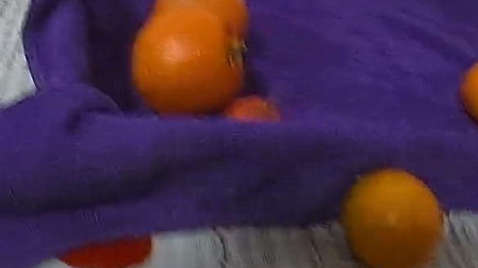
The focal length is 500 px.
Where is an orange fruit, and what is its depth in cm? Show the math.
Pixel: (391, 217)
Edges: (346, 238), (437, 204)
Span in pixels = √((437 − 346)² + (238 − 204)²) = 97 px
Real span ≈ 3.1 cm
Depth = focal length × real span / span in pixels = 500 × 3.1 / 97 = 16.0 cm
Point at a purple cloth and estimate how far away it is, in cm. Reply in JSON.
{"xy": [363, 37], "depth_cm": 26.7}
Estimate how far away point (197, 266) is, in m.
0.150
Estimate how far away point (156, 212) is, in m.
0.148
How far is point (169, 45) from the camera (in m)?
0.158
